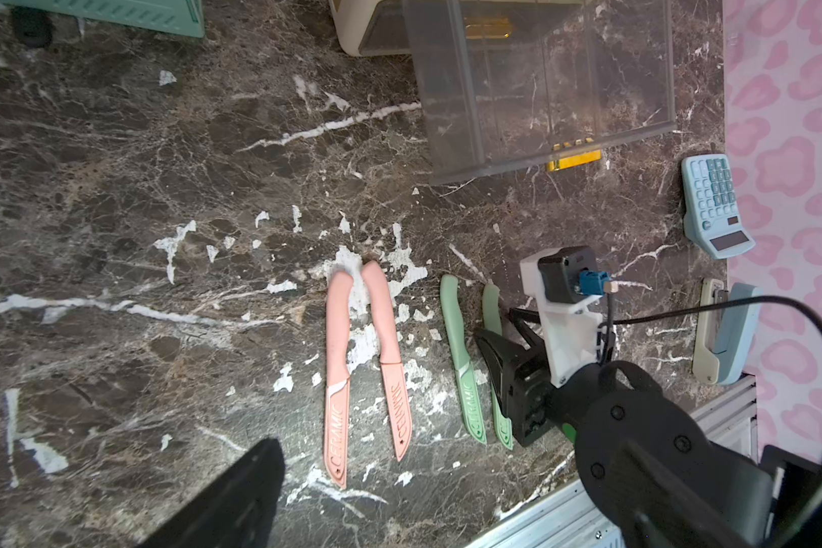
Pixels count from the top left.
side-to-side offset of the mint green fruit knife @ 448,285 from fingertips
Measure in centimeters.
right: 0.3 centimeters

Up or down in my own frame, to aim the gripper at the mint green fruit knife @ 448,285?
down

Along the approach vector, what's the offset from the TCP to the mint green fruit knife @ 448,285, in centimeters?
21.7 centimeters

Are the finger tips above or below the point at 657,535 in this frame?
above

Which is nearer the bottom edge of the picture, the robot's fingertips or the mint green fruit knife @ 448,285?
the robot's fingertips

